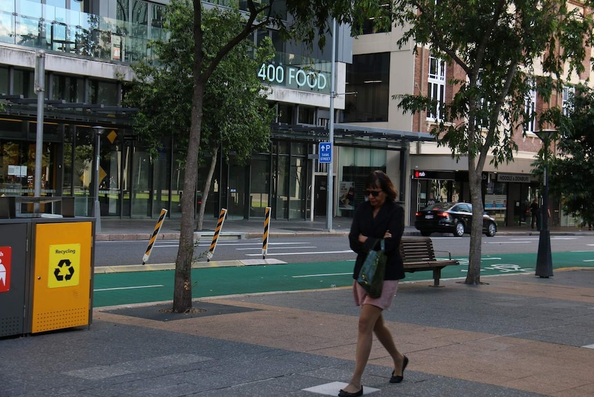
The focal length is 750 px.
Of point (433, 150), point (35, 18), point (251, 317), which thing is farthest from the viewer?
point (433, 150)

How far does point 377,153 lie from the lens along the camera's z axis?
43.1 metres

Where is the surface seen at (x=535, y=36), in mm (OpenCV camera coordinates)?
(4620, -3134, 14586)

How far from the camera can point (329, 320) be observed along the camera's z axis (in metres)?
9.89

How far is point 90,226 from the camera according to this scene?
8.72m

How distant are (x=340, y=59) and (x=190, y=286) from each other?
28445mm

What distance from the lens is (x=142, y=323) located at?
9289 millimetres

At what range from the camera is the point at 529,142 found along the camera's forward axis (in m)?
47.8

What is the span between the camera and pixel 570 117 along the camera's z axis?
66.2 ft

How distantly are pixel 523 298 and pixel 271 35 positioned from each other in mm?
25537

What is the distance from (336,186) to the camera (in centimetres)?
4403

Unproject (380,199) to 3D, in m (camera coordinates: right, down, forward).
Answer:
(0.70, 0.01, 6.32)

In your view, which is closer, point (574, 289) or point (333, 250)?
point (574, 289)

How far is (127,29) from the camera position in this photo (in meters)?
28.7

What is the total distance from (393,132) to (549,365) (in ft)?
97.8

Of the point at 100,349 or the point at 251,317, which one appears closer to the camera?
the point at 100,349

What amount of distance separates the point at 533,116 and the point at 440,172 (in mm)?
26699

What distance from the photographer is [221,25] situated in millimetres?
12266

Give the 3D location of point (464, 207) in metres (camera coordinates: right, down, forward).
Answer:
(7.43, 0.40, 33.50)

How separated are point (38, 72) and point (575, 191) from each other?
13.8 metres

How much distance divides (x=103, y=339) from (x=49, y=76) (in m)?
20.8

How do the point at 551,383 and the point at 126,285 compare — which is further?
the point at 126,285

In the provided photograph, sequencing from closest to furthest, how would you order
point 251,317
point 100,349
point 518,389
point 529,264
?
point 518,389
point 100,349
point 251,317
point 529,264
